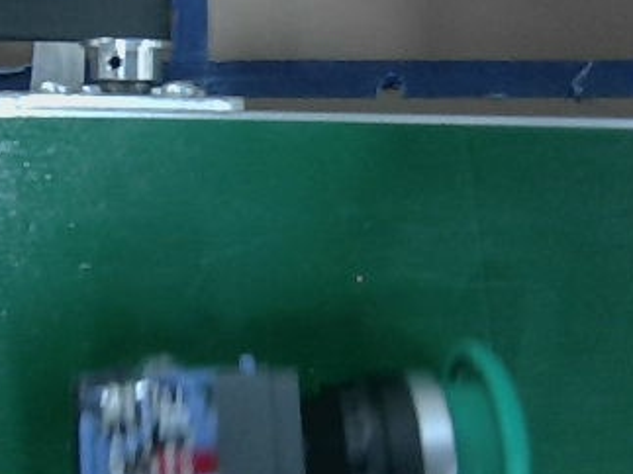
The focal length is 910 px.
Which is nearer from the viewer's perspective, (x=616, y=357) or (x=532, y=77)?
(x=616, y=357)

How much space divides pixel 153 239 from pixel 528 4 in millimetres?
134

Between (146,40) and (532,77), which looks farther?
(532,77)

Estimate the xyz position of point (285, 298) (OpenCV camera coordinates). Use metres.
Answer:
(-0.006, 0.012, 0.181)

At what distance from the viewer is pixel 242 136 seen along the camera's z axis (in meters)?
0.175

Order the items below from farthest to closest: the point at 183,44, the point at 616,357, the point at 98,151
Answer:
the point at 183,44
the point at 616,357
the point at 98,151

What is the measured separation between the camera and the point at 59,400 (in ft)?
0.583

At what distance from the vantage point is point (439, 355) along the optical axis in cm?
18.7

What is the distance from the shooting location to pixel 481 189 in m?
0.182

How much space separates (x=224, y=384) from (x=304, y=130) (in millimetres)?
52

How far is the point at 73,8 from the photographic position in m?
0.195

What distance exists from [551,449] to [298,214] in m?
0.072

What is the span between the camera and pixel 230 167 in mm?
175

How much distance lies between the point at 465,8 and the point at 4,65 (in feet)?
0.402

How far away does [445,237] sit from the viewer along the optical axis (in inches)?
7.21

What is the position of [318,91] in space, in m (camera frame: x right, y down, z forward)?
(0.000, -0.040, 0.249)

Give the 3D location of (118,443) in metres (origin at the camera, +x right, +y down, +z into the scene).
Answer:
(-0.036, 0.037, 0.161)

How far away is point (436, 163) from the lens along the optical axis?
0.592 feet

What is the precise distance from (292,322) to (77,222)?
47mm

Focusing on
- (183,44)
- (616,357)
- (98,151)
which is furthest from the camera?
(183,44)

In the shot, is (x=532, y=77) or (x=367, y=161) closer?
(x=367, y=161)

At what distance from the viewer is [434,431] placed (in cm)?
17.4

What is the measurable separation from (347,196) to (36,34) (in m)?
0.077
